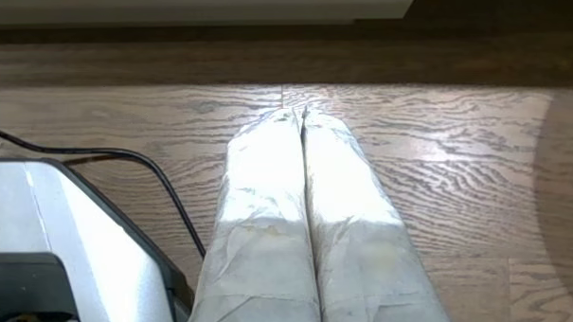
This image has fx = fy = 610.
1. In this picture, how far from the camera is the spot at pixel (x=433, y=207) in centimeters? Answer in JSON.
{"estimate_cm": 83.1}
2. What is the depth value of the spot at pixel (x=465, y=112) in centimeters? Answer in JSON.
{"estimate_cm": 85.0}
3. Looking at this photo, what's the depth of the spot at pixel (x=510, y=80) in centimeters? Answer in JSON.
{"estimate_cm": 85.8}
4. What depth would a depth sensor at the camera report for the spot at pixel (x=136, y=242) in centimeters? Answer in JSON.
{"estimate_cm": 59.1}
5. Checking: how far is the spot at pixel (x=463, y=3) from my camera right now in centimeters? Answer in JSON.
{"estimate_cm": 87.2}
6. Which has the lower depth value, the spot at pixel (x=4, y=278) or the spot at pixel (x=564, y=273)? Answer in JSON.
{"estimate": "spot at pixel (x=4, y=278)"}
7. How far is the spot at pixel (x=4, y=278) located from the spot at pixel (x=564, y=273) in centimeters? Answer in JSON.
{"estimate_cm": 69.1}
